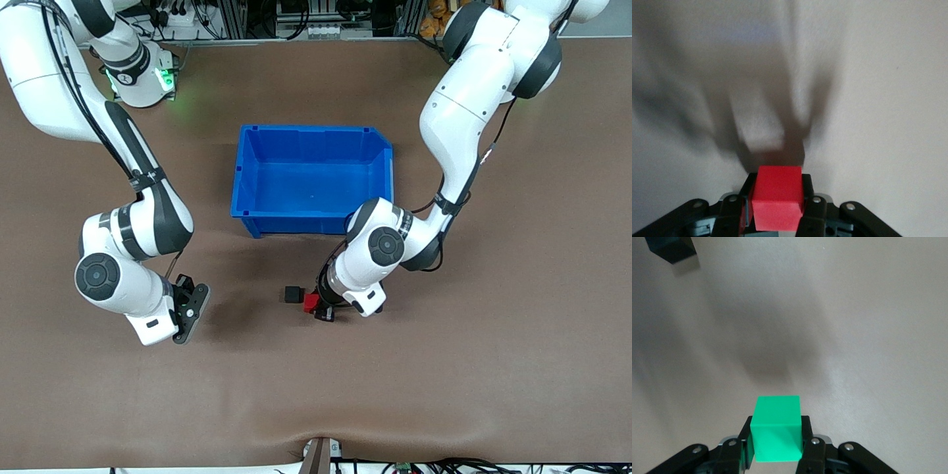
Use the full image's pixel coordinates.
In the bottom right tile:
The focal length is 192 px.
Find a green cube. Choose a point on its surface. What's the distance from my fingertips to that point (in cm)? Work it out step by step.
Where the fingertips would meet: pixel (778, 426), depth ≈ 16.4 cm
Green cube: pixel (776, 427), depth ≈ 12.5 cm
Ahead = object depth - fingertip depth = 12.5 - 16.4 = -3.9 cm
Right of the fingertips ≈ 0.1 cm
Down from the fingertips ≈ -1.3 cm
Distance = √(ahead² + right² + down²) = √((-3.9)² + 0.1² + (-1.3)²) = 4.1 cm
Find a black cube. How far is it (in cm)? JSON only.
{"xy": [674, 249], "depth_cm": 21.8}
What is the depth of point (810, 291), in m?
0.225
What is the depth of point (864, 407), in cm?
23.0
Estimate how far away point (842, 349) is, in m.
0.227
